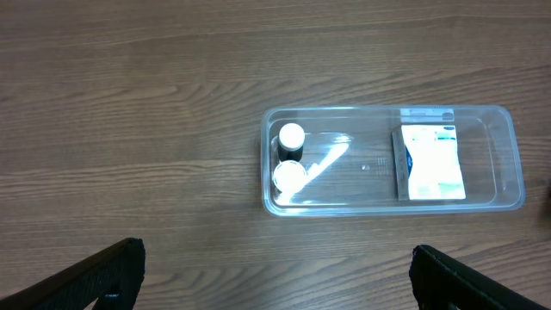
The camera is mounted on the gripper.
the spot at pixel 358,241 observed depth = 41.4 cm
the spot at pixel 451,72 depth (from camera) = 47.0 cm
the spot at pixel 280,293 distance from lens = 39.7 cm
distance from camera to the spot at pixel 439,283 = 7.9 cm
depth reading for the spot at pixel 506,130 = 35.3 cm
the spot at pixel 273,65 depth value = 45.9 cm
